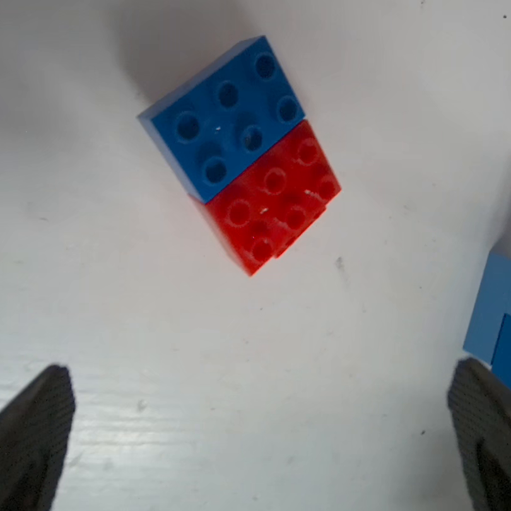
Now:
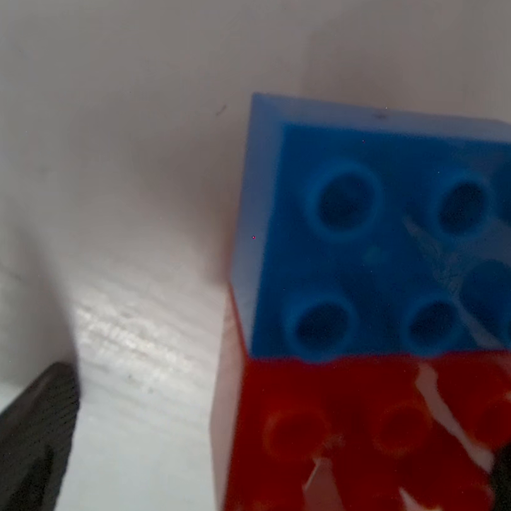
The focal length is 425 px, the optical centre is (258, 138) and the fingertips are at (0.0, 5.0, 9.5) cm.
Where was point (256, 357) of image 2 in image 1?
[206, 200]
